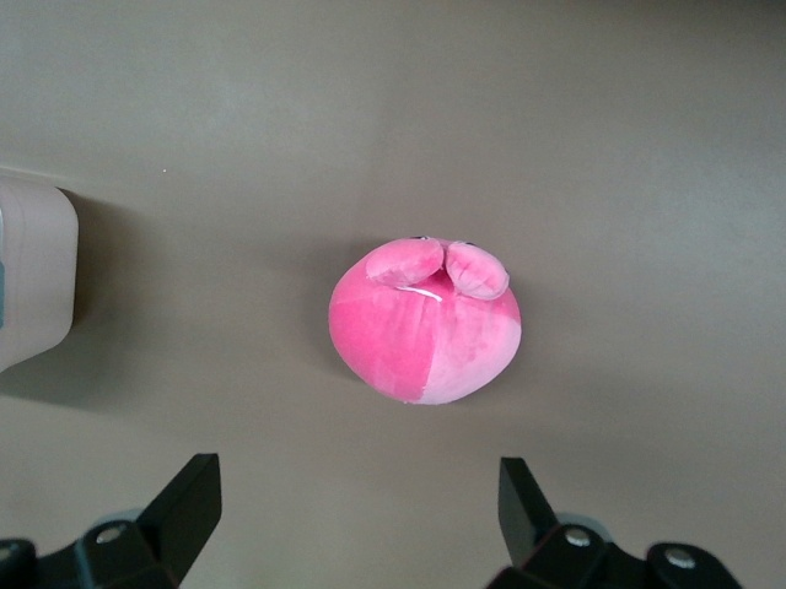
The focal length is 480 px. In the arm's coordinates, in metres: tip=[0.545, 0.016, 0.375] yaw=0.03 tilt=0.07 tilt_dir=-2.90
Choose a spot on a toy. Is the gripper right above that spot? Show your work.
Toy: at (425, 323)
Where the gripper would land: (400, 328)
Error right in the picture ≈ 0.021 m
Error up in the picture ≈ 0.005 m
Picture right, in the arm's axes = (cos(yaw), sin(yaw)) = (cos(0.03), sin(0.03)) = (1.000, 0.030)
Picture up, in the arm's axes = (-sin(yaw), cos(yaw)) = (-0.030, 1.000)
Move = error right · picture right + error up · picture up = 0.021 · (1.000, 0.030) + 0.005 · (-0.030, 1.000) = (0.021, 0.006) m
Goal = tip + move = (0.545, 0.016) + (0.021, 0.006) = (0.566, 0.022) m
Distance to move = √(0.021² + 0.006²) = 0.022 m
Lined up (within 0.02 m)? 0.022 ≥ 0.02, so no
